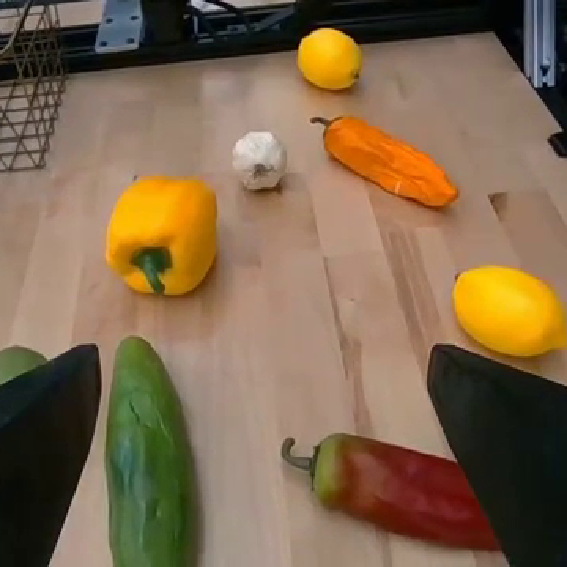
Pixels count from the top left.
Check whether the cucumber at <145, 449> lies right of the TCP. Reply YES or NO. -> NO
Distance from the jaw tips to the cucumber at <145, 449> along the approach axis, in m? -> 0.13 metres
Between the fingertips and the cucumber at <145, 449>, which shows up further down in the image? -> the cucumber at <145, 449>
